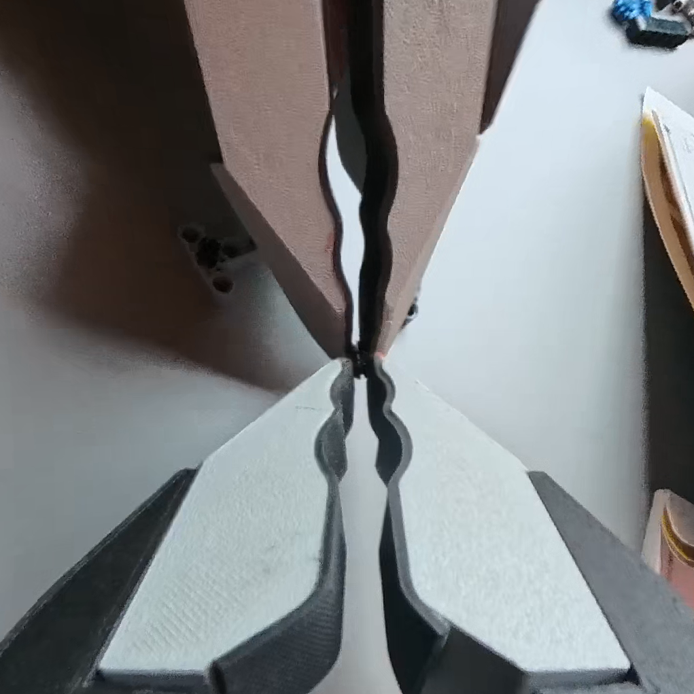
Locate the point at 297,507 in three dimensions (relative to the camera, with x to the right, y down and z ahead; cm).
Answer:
(-0.8, 2.6, 8.5)

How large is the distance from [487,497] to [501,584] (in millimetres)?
18

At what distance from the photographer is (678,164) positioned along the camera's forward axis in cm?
24.6

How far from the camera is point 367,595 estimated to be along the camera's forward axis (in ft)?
0.487

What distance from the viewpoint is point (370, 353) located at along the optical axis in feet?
0.500

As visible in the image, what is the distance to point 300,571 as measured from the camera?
0.240 ft

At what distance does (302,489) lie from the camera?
90 millimetres

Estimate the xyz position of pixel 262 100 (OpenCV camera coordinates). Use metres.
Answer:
(-0.016, -0.047, 0.117)

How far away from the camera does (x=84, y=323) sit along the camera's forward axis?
5.89 inches

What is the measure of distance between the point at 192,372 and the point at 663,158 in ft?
0.779

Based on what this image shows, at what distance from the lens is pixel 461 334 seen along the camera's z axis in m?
0.192

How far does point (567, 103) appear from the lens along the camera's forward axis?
0.835ft

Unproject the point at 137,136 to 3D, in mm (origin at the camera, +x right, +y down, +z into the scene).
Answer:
(-61, -60, 174)

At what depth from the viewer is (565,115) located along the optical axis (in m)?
0.251
